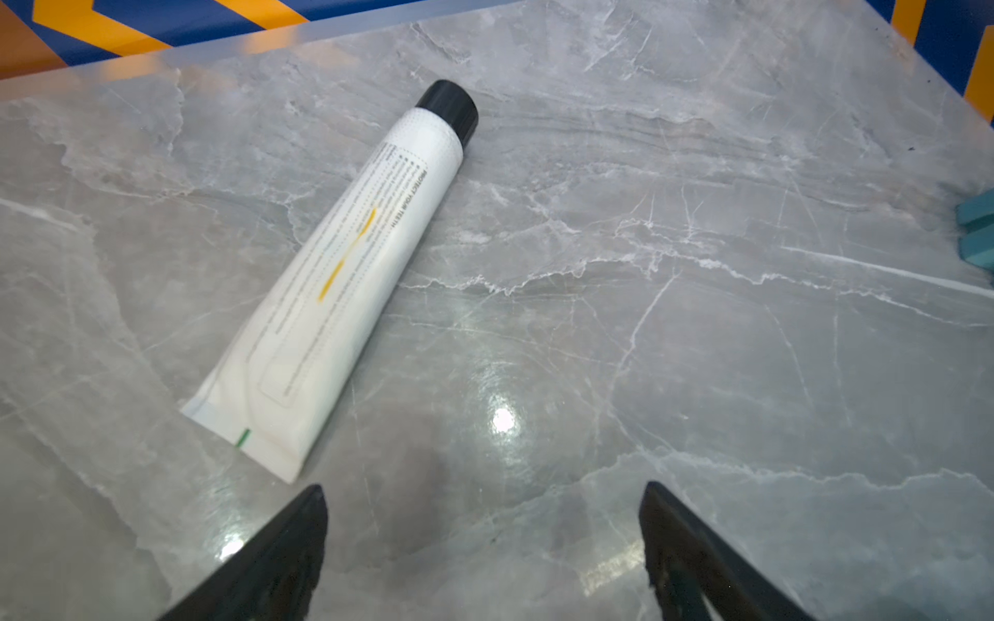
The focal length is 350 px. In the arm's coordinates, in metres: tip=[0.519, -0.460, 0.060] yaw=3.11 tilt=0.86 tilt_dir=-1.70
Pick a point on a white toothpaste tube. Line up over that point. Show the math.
White toothpaste tube: pixel (264, 399)
Where the gripper would land: (475, 490)
Error right in the image ~ -0.081 m
Error up in the image ~ 0.030 m
Image right, in the arm's axes = (cos(yaw), sin(yaw)) = (cos(3.11), sin(3.11)) = (-1.000, 0.032)
Image up, in the arm's axes = (-sin(yaw), cos(yaw)) = (-0.032, -1.000)
Move = error right * image right + error up * image up = -0.081 * (-1.000, 0.032) + 0.030 * (-0.032, -1.000) = (0.080, -0.033) m
New position = tip + move = (0.519, -0.460) + (0.080, -0.033) = (0.599, -0.493) m
Length of the move = sqrt(0.080**2 + (-0.033)**2) = 0.087 m
Lined up already (within 0.02 m)? 0.087 >= 0.02, so no
